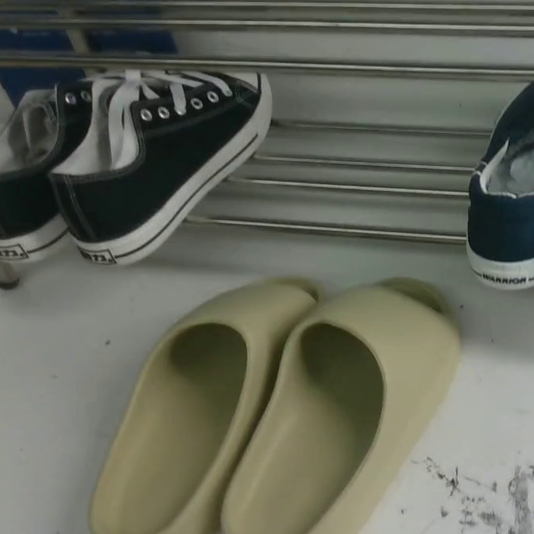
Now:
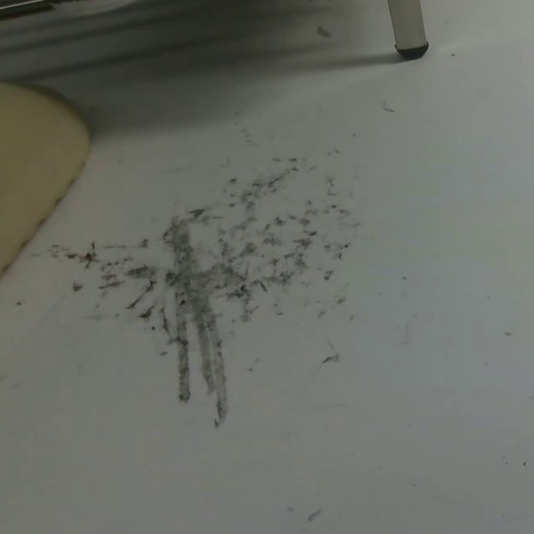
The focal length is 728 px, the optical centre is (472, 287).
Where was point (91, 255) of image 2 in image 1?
[455, 482]
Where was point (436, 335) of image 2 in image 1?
out of view
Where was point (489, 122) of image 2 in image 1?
out of view
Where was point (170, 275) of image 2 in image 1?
[511, 532]
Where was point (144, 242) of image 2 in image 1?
[494, 486]
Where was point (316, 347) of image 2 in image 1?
out of view
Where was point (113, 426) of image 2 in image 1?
out of view
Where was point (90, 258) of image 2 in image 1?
[454, 484]
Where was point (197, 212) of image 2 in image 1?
out of view
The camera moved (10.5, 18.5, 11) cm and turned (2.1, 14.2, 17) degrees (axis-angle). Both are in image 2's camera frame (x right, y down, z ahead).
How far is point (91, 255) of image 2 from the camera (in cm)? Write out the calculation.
Same point in image 1: (455, 482)
Lens distortion: small
With the camera's turn undone = (455, 482) rotated by (-2.1, -14.2, -17) degrees = (337, 540)
Disparity in y = 540 - 255 = 285 px
Pixels from centre = 540 - 287 = 253 px
Depth = (focal length × move down - pixels from centre × move ahead) / disparity = (728 × 18.5 - 253 × 11) / 285 = (13468 - 2783) / 285 = 10685 / 285 = 37.5 cm
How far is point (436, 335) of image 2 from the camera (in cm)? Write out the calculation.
Same point in image 1: out of view, so can't triangulate
Depth by eye ≈ 30.4 cm
